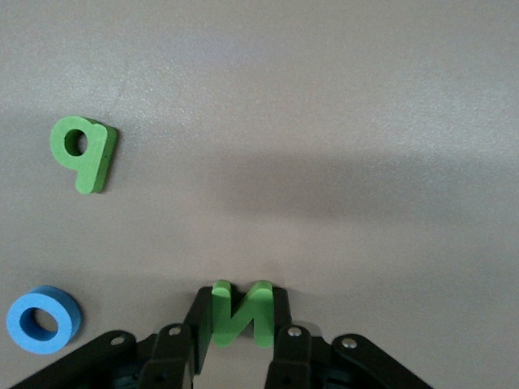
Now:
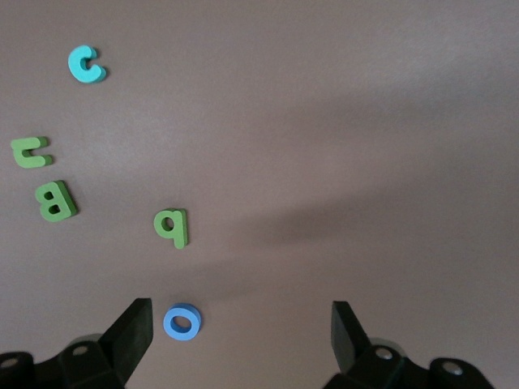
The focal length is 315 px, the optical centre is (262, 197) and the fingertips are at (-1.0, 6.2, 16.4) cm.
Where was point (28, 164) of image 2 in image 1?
out of view
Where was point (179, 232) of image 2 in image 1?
[91, 164]
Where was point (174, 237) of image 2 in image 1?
[80, 171]
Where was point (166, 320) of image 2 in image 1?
[15, 309]
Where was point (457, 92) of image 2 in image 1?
out of view
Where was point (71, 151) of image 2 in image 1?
out of view
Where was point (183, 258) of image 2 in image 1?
[84, 214]
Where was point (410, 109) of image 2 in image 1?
out of view
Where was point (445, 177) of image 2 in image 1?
out of view
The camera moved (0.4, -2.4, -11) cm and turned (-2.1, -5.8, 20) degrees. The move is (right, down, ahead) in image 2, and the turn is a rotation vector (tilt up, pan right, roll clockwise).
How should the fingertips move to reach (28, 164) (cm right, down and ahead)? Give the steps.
Same point in image 1: out of view, so can't triangulate
Depth ~ 24.7 cm
Right of the camera ~ -18.5 cm
Down from the camera ~ -2.7 cm
Offset = (right, down, depth) - fingertips = (-18.5, -2.7, 24.7) - (-1.0, 6.2, 16.4) = (-17.5, -8.9, 8.3) cm
Is that point where the fingertips would close? no
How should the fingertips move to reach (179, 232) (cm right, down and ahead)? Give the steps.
Same point in image 1: (91, 164)
Lens distortion: small
Without the rotation = (91, 164) rotated by (2.1, 5.8, -20) degrees = (127, 207)
Disparity in x = 127 - 179 = -52 px
Pixels from centre = 127 - 262 = -135 px
Depth = (focal length * move right - pixels from centre * move ahead) / disparity = (315 * 0.4 - (-135) * (-11)) / (-52) = (126 - 1485) / (-52) = -1359 / (-52) = 26.1 cm
Right of the camera = (x - centre x) * depth / focal length = (179 - 262) * 26.1 / 315 = -6.9 cm
Down from the camera = (y - centre y) * depth / focal length = (232 - 197) * 26.1 / 315 = 2.9 cm
Offset = (right, down, depth) - fingertips = (-6.9, 2.9, 26.1) - (-1.0, 6.2, 16.4) = (-5.9, -3.3, 9.7) cm
Is that point where the fingertips would close? no
